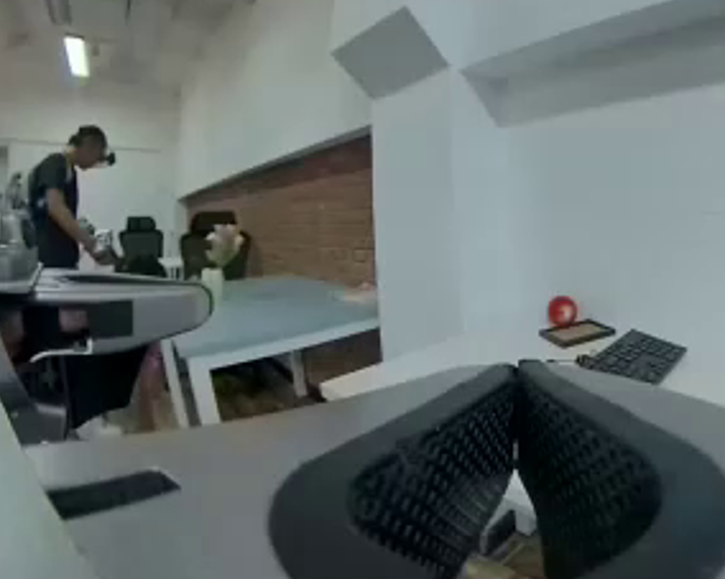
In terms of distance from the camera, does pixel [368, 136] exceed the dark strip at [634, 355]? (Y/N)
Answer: Y
